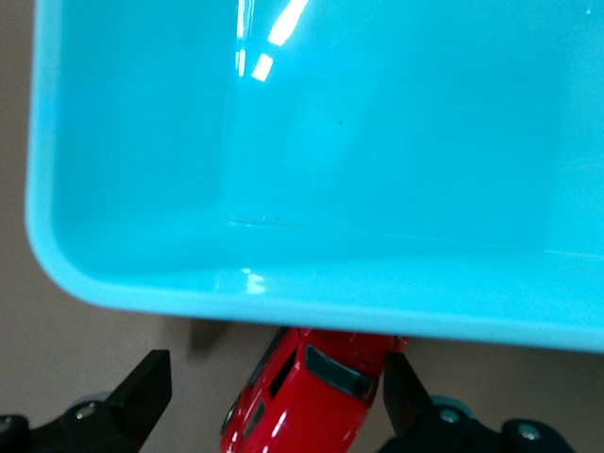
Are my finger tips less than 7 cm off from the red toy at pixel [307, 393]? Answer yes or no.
Yes

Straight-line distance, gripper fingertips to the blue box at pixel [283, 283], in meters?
~0.093 m

